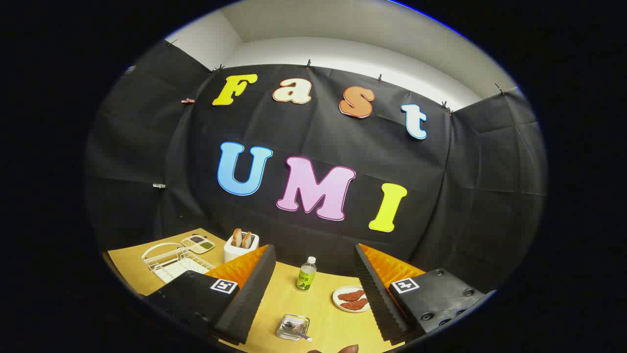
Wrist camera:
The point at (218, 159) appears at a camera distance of 78.5 cm.
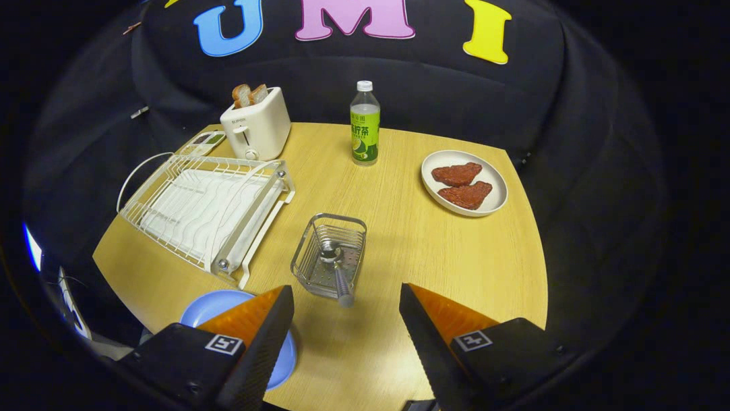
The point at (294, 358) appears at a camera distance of 19.7 cm.
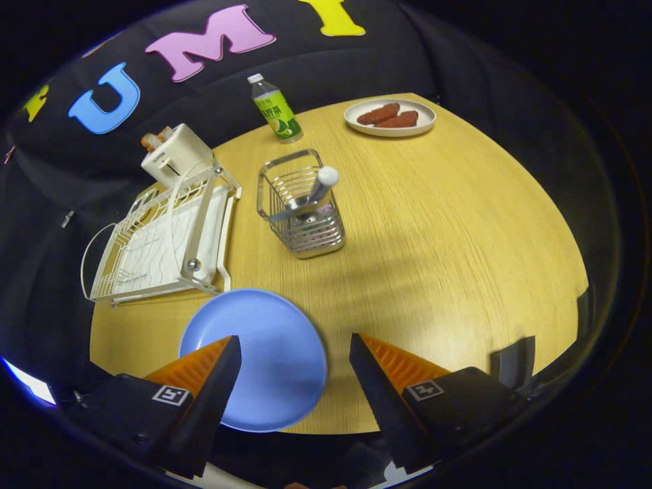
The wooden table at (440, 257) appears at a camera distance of 21.7 cm.
